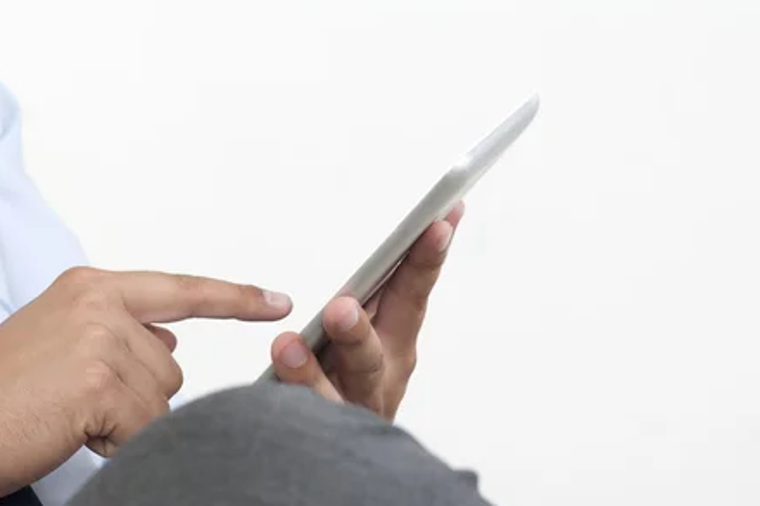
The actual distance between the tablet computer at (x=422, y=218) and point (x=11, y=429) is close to 0.225 metres.
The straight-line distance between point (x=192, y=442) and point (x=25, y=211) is 0.470 metres.
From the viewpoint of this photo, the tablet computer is 0.891 metres away.
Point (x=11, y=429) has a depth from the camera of 0.902 metres.
